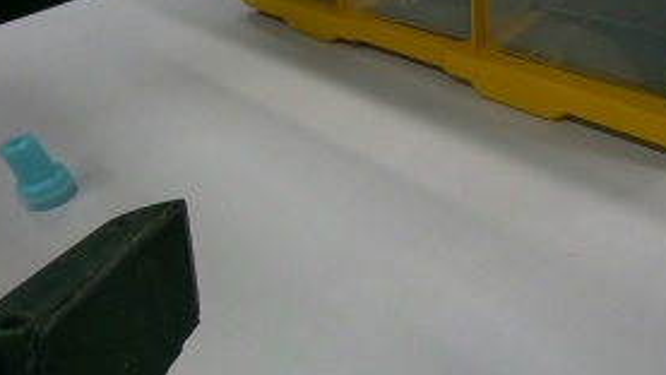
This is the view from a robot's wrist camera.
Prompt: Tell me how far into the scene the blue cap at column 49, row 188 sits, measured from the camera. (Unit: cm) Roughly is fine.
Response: Estimated at 27 centimetres.

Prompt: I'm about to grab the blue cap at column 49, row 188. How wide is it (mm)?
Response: Looks like 23 millimetres.

